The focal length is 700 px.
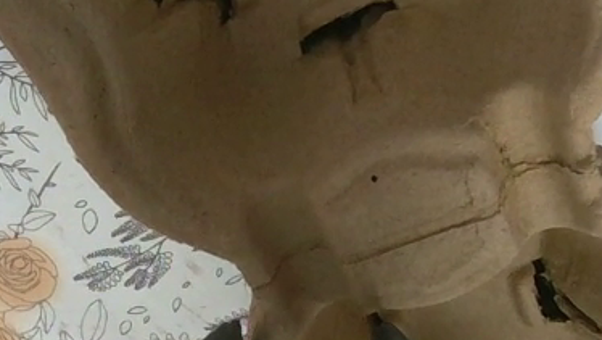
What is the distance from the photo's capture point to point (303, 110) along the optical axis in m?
0.138

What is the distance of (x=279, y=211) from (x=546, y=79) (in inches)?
2.15

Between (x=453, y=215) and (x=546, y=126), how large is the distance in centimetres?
2.3

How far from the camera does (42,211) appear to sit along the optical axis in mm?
222

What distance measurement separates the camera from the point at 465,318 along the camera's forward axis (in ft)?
0.582

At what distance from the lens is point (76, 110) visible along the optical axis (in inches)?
4.85

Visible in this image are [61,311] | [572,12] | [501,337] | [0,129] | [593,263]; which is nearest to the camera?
[572,12]

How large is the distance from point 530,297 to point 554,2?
80 mm

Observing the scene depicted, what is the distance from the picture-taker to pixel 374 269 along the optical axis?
0.135 metres

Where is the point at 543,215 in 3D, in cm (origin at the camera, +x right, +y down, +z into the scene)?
(4.7, 0.9, 13.4)

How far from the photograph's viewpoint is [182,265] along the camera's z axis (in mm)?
228

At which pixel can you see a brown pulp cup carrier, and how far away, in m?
(345, 70), 0.138 m

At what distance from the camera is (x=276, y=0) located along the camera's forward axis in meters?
0.139

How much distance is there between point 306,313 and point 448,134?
47 millimetres

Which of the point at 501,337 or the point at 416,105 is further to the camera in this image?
the point at 501,337

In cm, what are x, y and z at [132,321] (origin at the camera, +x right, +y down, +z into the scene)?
(-5.8, 5.3, 23.8)

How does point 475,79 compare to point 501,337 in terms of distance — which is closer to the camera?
point 475,79

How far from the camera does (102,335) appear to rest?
0.241 meters
